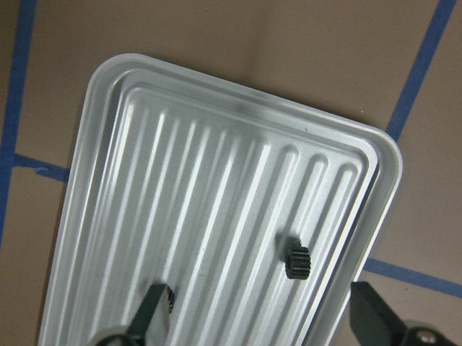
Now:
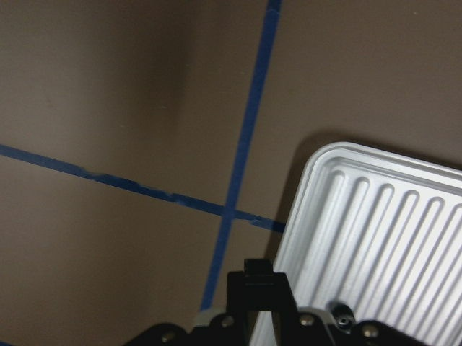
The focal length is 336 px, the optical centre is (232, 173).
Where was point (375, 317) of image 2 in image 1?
[203, 300]
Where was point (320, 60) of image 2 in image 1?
out of view
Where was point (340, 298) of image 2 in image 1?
[156, 274]
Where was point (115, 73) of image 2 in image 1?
out of view
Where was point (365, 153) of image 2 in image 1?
[165, 75]
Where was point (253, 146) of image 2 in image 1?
[30, 65]
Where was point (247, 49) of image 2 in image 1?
out of view
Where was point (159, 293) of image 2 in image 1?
out of view
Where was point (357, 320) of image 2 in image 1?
[181, 305]
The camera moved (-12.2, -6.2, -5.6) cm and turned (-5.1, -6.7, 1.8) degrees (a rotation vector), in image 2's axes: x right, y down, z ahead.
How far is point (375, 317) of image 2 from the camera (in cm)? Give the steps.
Match in image 1: (203, 300)
Lens distortion: small
Without the rotation = (203, 300) rotated by (5.1, 6.7, -1.8) degrees = (246, 267)
Parallax in x = 246 - 375 = -129 px
Pixels from centre = 246 - 232 = 14 px
Depth = (focal length * move right - pixels from centre * move ahead) / parallax = (336 * (-12.2) - 14 * (-5.6)) / (-129) = (-4099.2 - (-78.4)) / (-129) = -4020.8 / (-129) = 31.2 cm
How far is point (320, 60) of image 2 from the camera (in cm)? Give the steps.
Match in image 1: out of view, so can't triangulate
Depth ≈ 24.7 cm
